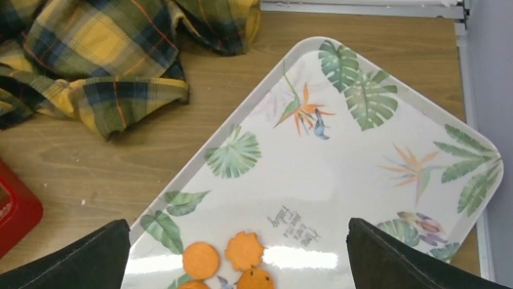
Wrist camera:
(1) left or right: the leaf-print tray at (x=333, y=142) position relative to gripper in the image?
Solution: Right.
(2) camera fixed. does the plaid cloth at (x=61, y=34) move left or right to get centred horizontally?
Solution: Right.
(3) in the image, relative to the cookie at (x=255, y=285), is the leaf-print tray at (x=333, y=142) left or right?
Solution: Right.
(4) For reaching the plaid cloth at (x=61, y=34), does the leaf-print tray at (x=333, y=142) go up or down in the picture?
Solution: Up.
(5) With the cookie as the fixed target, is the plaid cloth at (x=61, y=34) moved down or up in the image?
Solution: Down.
